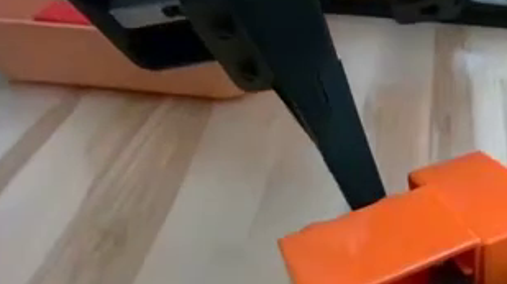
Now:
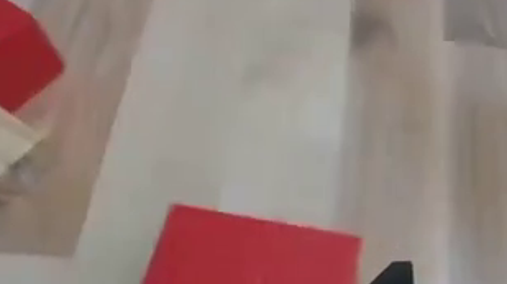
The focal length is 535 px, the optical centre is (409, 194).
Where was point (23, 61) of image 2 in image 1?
out of view
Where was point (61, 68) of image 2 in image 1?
out of view
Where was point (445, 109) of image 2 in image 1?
out of view
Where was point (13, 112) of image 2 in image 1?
out of view
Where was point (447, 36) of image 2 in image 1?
out of view
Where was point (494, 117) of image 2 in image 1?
out of view
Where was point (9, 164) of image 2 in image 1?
out of view
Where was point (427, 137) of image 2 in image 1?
out of view
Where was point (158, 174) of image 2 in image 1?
out of view
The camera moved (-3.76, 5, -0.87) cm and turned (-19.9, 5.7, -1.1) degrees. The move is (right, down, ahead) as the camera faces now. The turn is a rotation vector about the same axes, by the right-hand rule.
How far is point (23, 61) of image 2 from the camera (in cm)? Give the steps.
Same point in image 1: out of view, so can't triangulate
Depth by eye ≈ 19.2 cm
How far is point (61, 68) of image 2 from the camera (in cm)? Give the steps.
Same point in image 1: out of view, so can't triangulate
Depth by eye ≈ 20.9 cm
